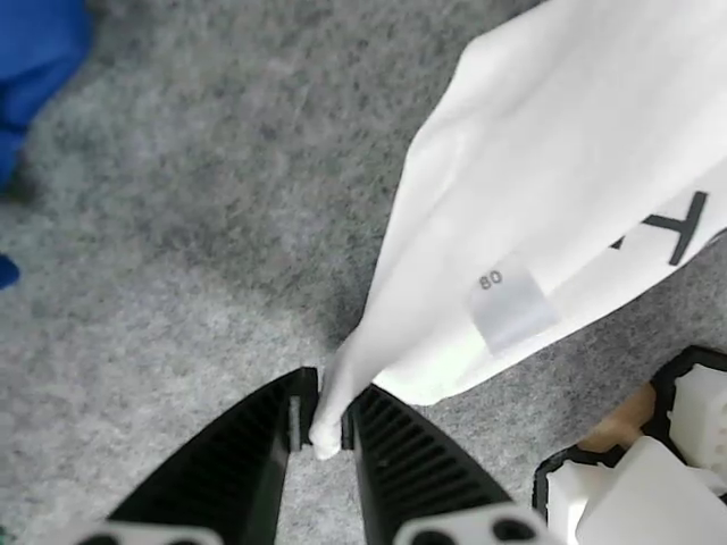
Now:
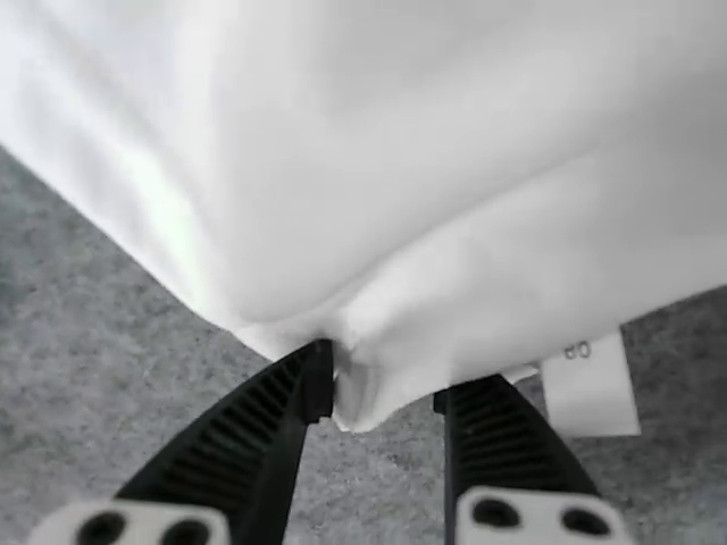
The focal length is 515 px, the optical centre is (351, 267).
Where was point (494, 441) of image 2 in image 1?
on the gripper
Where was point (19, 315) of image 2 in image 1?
[154, 49]
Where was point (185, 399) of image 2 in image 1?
[339, 142]
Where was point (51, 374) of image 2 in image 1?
[193, 132]
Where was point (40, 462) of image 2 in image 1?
[185, 267]
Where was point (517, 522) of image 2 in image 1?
on the gripper
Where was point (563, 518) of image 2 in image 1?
on the gripper
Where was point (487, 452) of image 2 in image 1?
on the gripper
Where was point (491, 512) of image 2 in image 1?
on the gripper
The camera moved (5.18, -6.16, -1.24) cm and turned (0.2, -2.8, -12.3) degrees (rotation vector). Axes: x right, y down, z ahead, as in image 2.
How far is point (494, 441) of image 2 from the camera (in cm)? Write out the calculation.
Match in image 1: it moves with the camera, so can't triangulate
Depth ≈ 9.2 cm
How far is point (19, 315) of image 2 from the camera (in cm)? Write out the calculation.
Match in image 1: (154, 49)
Lens distortion: small
Without the rotation = (154, 49) rotated by (-0.2, 2.8, 12.3) degrees = (232, 21)
Disparity in y = 21 - 315 = -294 px
Pixels from centre = 21 - 267 = -246 px
Depth = (focal length · move down - pixels from centre · move ahead) / disparity = (515 · (-6.16) - (-246) · (-1.24)) / (-294) = (-3172.4 - 305.04) / (-294) = -3477.44 / (-294) = 11.8 cm
